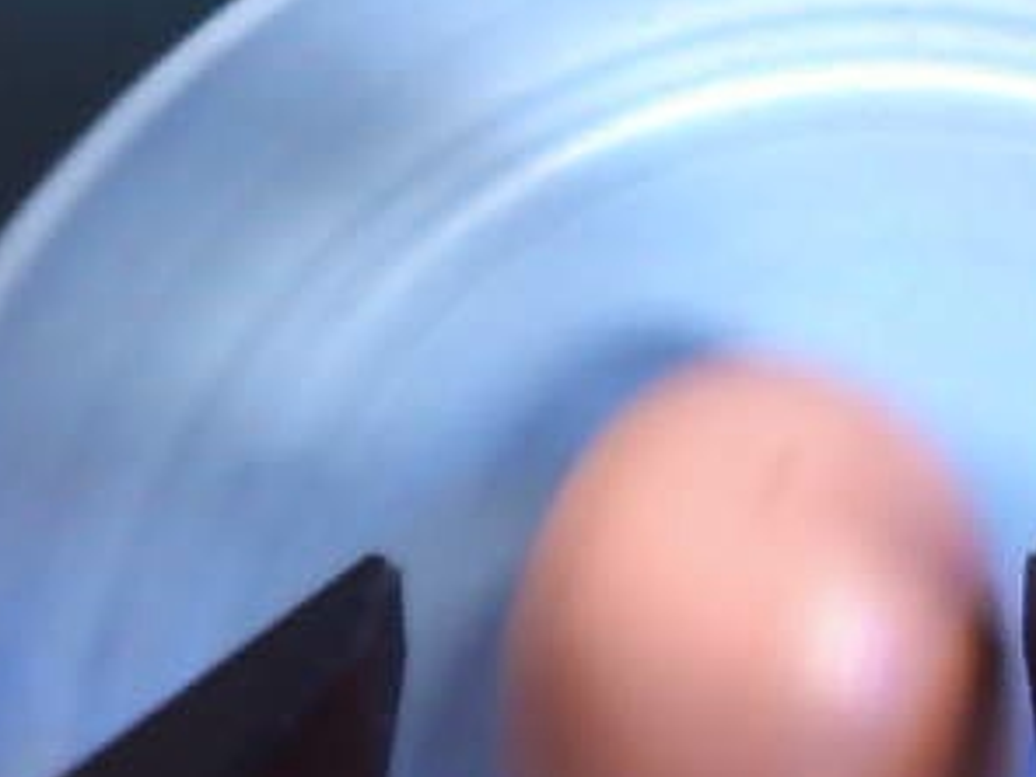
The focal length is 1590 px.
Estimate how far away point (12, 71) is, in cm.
27.2
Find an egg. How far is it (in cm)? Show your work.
Position in the image: (747, 684)
Edges: (505, 696), (999, 696)
Size in the image = 999 − 505 = 494 px
Actual size ≈ 3.8 cm
Distance = focal length × actual size / size in the image = 1590 × 3.8 / 494 = 12.2 cm
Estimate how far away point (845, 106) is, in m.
0.168
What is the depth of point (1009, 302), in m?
0.168
